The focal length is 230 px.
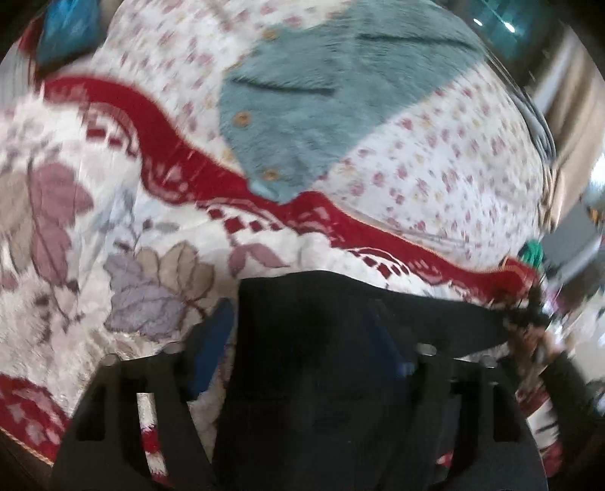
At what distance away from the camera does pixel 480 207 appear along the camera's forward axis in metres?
0.51

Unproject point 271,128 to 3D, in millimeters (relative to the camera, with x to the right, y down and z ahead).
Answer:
(-47, -197, 352)

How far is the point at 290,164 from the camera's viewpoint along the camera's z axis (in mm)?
377

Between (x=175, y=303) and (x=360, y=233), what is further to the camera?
(x=360, y=233)

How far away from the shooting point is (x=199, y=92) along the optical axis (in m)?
0.32

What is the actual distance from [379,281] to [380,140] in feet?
0.90

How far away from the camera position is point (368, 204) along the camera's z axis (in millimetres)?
448

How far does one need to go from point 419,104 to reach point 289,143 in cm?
30.1

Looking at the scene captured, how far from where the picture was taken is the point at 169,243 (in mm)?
239

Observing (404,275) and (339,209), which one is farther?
(339,209)

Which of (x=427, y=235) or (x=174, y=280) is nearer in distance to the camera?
(x=174, y=280)

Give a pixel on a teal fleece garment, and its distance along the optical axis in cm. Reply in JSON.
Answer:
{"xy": [321, 105], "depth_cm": 34.8}

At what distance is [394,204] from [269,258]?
0.31m

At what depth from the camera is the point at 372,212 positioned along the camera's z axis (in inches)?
17.98

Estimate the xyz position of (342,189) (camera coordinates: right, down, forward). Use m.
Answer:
(0.081, -0.110, 0.429)

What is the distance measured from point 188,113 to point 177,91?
56 mm

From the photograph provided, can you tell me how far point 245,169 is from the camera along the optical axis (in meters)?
0.39

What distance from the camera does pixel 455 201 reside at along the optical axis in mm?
479

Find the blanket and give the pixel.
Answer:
(76,264)
